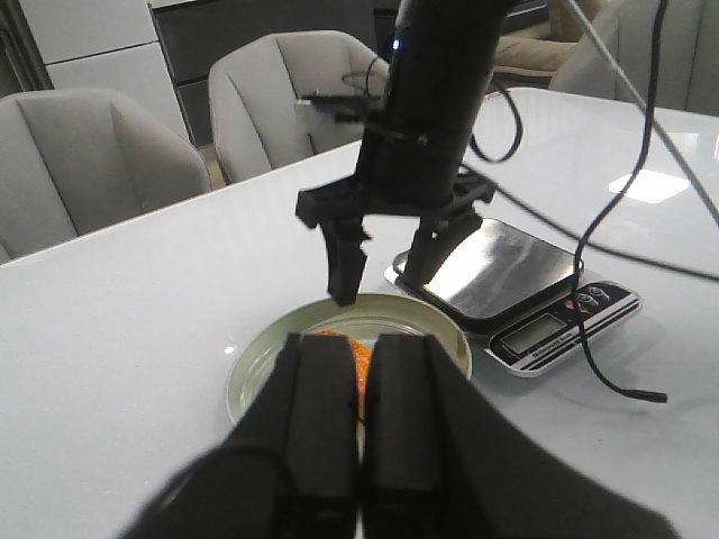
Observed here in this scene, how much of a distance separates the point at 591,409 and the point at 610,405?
0.047 feet

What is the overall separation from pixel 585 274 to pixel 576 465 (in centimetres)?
19.6

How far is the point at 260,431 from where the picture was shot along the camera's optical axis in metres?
0.080

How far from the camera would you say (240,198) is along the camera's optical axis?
86.4 cm

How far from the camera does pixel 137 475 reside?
0.417m

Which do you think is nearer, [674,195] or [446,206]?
[446,206]

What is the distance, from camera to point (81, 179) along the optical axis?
1.063 metres

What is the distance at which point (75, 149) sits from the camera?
1.053 metres

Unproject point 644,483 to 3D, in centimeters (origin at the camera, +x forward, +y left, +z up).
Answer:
(35.1, -17.9, -15.1)

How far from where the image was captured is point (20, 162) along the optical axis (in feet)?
3.331

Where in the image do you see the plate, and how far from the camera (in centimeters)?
(264,349), 49.2 centimeters

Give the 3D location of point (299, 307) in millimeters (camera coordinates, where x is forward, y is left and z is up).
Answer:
(523, 58, -59)

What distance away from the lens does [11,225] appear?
3.267 ft

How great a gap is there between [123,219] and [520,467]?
1140mm

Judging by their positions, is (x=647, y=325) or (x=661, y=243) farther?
(x=661, y=243)

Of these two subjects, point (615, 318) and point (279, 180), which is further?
point (279, 180)

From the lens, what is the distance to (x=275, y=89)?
123.3 centimetres

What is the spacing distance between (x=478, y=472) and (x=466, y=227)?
0.343 metres
